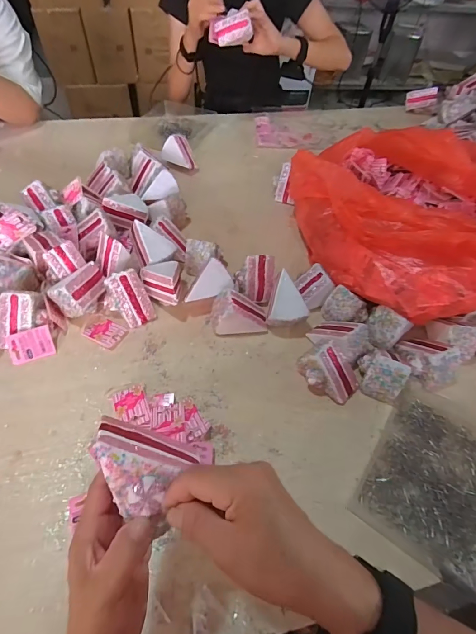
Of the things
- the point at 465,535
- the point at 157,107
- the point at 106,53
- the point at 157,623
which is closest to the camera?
the point at 157,623

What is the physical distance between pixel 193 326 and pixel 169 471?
1.207 feet

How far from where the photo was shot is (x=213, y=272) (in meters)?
0.616

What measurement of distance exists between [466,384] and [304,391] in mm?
291

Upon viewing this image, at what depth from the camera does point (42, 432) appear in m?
0.498

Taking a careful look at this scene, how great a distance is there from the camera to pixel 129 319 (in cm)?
60.8

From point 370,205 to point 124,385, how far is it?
1.650ft

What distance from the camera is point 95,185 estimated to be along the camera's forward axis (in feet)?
2.649

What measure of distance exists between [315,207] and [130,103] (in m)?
2.130

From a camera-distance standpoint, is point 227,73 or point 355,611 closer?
point 355,611

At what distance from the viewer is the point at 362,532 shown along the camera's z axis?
1.472 ft

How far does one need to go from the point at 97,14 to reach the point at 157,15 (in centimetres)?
32.5

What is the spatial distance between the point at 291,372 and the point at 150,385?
21.8 centimetres

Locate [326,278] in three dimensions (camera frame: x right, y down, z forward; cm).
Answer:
(15.3, -6.6, 62.4)

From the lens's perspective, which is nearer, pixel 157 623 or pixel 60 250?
pixel 157 623

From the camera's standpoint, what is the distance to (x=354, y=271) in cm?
60.9

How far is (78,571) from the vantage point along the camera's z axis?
25.6 cm

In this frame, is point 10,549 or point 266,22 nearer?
point 10,549

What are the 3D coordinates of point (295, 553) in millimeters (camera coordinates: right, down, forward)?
(34, 140, 215)

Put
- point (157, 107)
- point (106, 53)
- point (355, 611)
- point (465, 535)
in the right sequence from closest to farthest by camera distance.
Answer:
point (355, 611) → point (465, 535) → point (157, 107) → point (106, 53)

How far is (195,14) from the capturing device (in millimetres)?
979

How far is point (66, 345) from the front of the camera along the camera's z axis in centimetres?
58.4

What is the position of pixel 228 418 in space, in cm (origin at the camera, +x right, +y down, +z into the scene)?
(-1.3, 14.7, 52.8)
